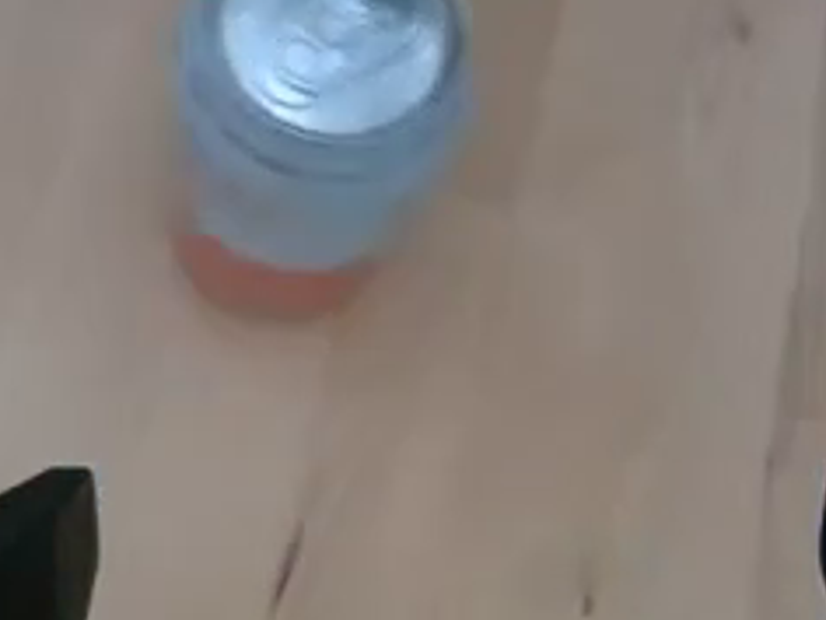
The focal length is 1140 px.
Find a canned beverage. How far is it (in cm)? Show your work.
Pixel: (320, 36)
Edge pixels: (180, 112), (467, 112)
Size in the image = 467 - 180 = 287 px
True size ≈ 6.1 cm
Distance from the camera = focal length × true size / size in the image = 1140 × 6.1 / 287 = 24.2 cm
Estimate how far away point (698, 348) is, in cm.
35.5
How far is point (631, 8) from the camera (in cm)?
38.0
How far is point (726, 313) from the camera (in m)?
0.359
